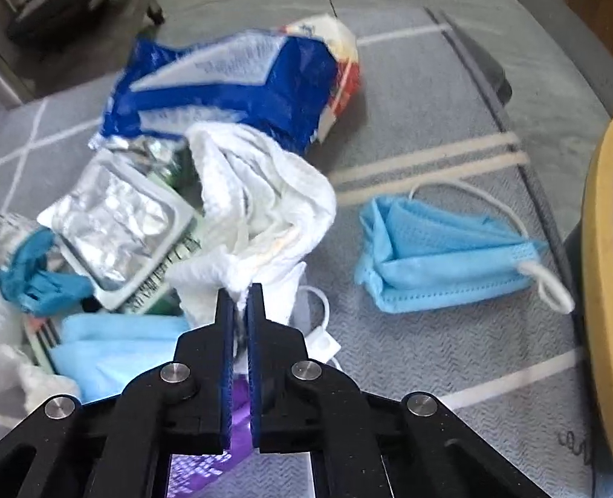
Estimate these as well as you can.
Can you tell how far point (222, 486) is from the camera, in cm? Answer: About 14.3 cm
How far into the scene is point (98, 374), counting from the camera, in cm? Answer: About 12.8 cm
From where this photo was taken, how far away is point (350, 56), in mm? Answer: About 204 mm
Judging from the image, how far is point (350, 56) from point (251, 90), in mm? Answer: About 75 mm
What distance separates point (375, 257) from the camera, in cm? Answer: About 14.7 cm
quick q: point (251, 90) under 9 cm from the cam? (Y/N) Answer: N
